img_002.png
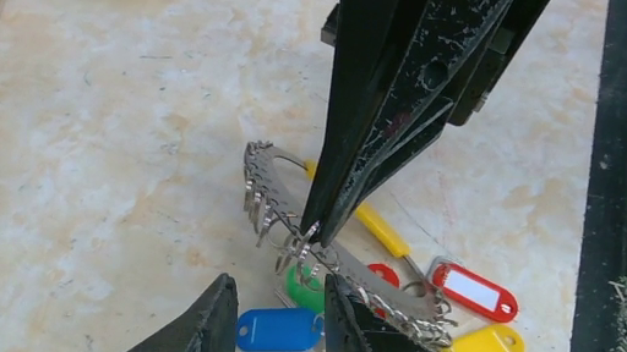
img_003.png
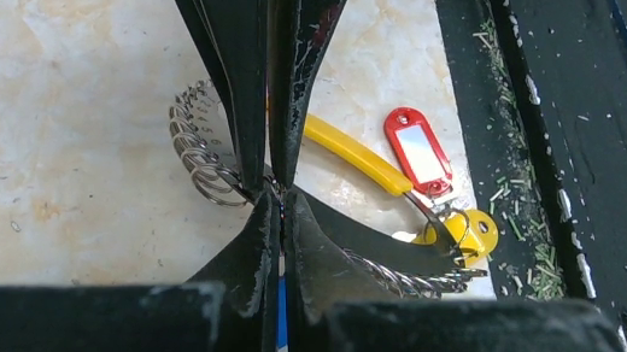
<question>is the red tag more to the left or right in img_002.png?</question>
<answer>right</answer>
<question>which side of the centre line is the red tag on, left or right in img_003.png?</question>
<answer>right</answer>
